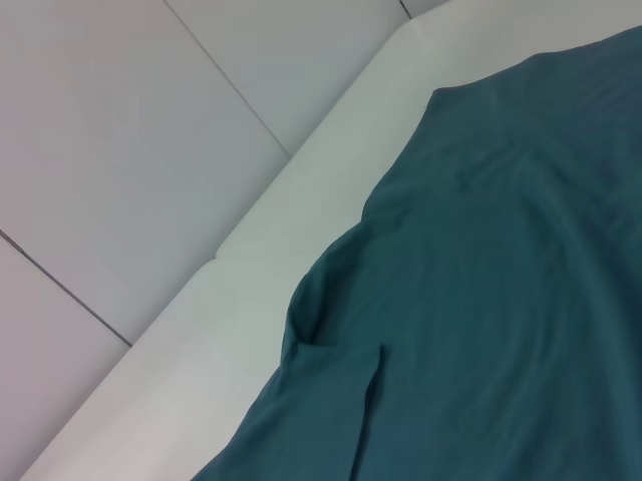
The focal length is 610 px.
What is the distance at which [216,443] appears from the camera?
0.51 m

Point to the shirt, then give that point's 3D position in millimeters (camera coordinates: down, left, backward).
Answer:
(502, 300), at (38, -117, -408)

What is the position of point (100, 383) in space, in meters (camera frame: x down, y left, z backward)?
(0.176, 0.284, -0.771)

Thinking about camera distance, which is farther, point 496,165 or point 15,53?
point 15,53

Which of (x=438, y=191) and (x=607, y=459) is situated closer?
(x=607, y=459)

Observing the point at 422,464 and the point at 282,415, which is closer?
the point at 422,464

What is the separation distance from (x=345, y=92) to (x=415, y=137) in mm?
386

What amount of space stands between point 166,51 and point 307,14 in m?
0.27

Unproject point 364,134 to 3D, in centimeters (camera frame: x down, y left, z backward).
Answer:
(-14.9, -5.2, -83.1)

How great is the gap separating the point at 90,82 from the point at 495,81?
506 mm

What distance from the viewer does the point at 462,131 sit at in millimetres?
627

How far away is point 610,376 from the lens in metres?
0.31

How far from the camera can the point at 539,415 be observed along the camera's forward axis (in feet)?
1.06

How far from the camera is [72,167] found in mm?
780

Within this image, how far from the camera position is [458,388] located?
0.37 meters

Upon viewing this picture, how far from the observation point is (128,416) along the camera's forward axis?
654mm

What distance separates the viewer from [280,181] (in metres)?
0.91

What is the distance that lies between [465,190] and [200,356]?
1.071 feet
